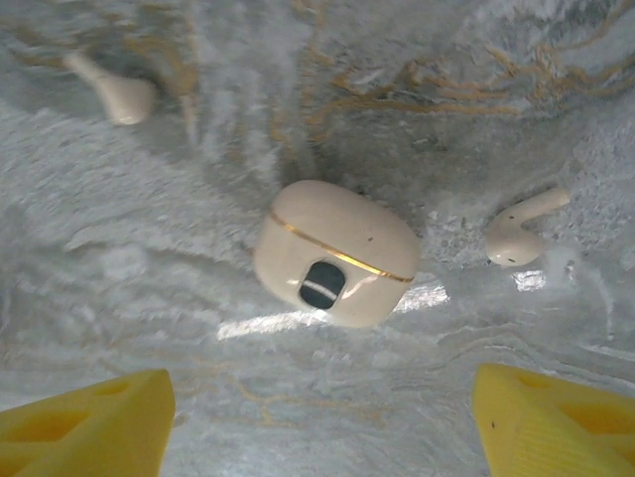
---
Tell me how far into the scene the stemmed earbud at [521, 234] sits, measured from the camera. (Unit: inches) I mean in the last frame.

4.9 in

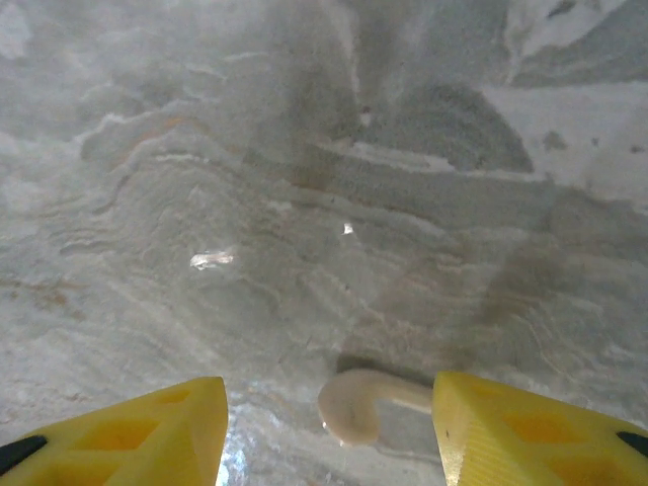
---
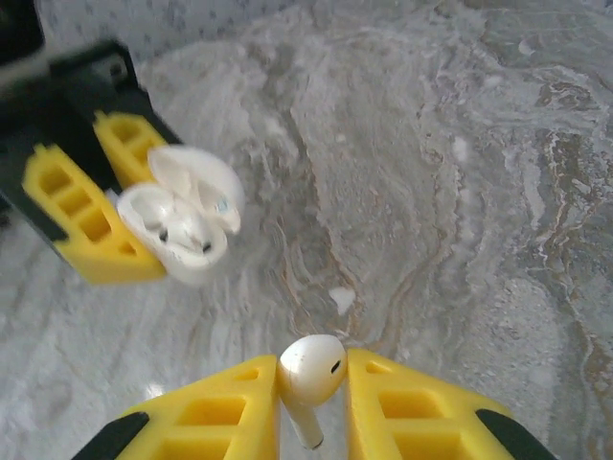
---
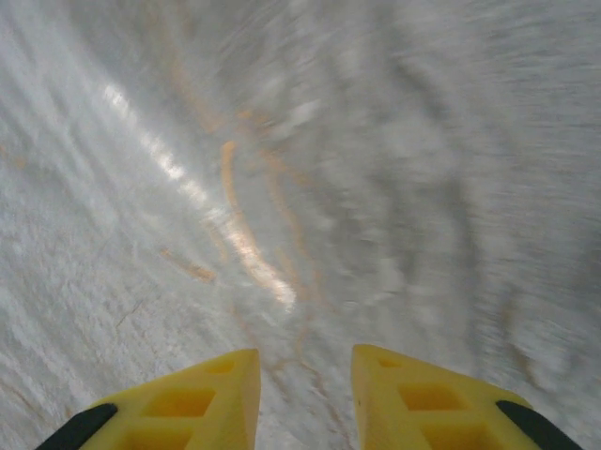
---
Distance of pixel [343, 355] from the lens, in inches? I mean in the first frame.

6.5 in

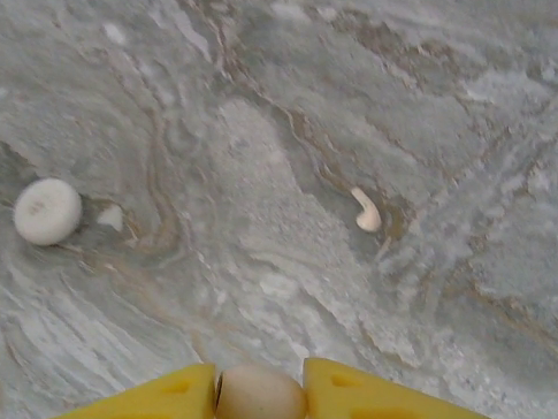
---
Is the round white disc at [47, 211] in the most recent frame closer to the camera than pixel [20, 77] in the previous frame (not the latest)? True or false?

false

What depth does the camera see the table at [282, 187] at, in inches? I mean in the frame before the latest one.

4.8 in

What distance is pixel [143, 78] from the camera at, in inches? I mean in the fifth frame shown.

14.4 in

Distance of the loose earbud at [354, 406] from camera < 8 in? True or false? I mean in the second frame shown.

true

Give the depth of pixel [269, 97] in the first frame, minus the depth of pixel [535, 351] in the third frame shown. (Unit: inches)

-3.6 in

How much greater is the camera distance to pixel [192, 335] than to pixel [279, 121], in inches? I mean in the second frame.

1.4 in

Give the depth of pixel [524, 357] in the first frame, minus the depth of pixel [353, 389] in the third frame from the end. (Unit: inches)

3.1 in

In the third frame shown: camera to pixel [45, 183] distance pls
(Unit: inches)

5.7 in

